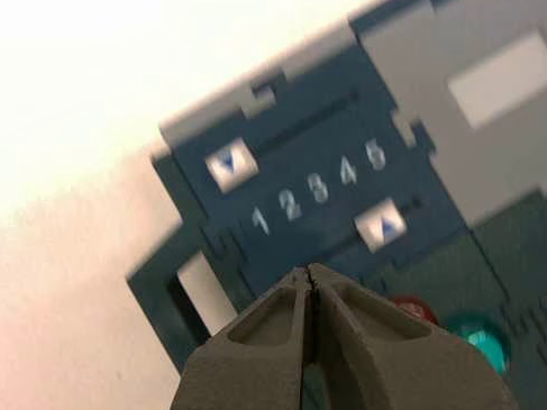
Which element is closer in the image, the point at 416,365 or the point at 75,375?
the point at 416,365

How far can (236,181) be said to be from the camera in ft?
0.727

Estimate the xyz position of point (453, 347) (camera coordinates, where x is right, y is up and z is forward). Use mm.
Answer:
(31, -25, 84)

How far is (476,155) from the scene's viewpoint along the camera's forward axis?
22.1 cm

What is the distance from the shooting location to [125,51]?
311 millimetres

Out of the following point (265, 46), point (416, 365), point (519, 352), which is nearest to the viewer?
point (416, 365)

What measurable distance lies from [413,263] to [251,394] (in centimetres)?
16.2

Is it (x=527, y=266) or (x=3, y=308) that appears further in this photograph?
(x=3, y=308)

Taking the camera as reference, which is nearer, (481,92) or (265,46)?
(481,92)

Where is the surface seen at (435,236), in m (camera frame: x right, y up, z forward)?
(0.073, -0.014, 0.220)

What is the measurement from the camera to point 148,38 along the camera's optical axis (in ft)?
1.019

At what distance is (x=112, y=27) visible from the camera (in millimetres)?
311

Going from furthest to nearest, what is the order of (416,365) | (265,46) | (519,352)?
1. (265,46)
2. (519,352)
3. (416,365)

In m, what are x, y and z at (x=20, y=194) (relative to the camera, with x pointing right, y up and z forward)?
(-0.162, 0.007, 0.311)

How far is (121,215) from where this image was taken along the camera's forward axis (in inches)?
12.21

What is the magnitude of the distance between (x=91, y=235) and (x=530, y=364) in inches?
10.07

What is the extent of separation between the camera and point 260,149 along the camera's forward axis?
0.222 m

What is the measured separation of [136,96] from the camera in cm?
31.0

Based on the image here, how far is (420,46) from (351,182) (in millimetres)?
70

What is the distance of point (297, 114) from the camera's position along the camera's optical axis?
0.221m

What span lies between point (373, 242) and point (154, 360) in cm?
17.2

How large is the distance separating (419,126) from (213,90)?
0.465 feet
